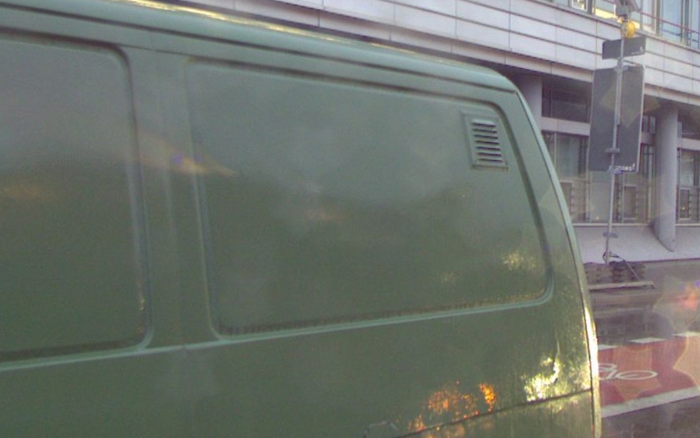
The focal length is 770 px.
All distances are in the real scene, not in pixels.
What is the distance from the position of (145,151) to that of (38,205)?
0.91 ft

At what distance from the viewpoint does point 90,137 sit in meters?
1.28

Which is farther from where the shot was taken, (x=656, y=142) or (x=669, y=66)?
(x=656, y=142)

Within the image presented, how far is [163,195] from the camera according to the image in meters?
1.30

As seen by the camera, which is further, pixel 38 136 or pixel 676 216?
pixel 676 216

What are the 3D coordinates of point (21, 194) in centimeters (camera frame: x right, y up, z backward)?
(-48, 4, -123)

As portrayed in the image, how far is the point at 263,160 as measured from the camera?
4.74ft

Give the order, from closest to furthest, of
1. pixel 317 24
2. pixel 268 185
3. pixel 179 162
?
pixel 179 162 < pixel 268 185 < pixel 317 24

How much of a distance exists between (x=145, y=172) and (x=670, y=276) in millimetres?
17096

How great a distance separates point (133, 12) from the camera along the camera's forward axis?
1.47 metres

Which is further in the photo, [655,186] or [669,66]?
[655,186]

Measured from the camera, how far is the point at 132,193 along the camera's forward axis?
1.43 metres

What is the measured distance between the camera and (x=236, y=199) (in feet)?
4.67

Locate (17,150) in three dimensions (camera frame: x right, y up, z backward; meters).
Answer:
(-0.50, 0.10, -1.25)

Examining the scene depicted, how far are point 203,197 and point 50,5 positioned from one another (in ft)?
1.36

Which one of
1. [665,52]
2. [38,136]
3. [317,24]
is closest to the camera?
[38,136]

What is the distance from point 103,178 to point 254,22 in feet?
1.65

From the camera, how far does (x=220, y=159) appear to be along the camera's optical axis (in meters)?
1.46

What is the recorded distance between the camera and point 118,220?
1.27 m

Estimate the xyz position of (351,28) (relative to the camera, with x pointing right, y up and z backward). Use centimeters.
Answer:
(1, 43, -184)

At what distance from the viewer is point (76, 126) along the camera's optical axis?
1.29 metres

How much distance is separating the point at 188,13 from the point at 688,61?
67.9 feet

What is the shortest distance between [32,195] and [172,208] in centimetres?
24
